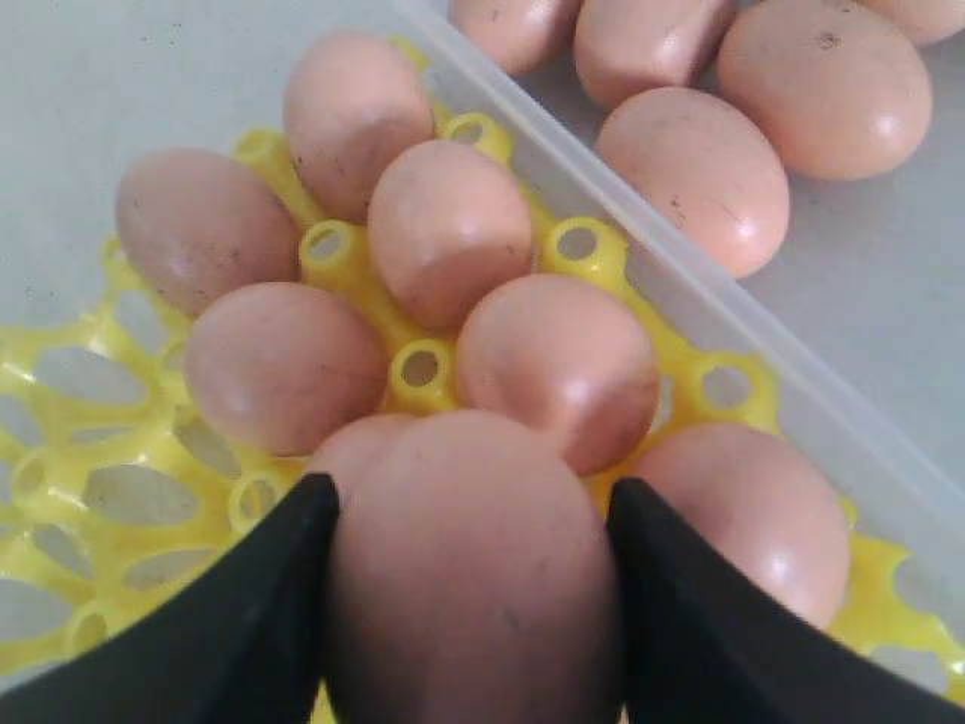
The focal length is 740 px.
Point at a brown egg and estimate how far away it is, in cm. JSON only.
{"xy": [474, 602], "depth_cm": 8.7}
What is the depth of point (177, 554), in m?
0.206
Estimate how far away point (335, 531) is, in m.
0.106
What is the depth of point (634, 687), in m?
0.102
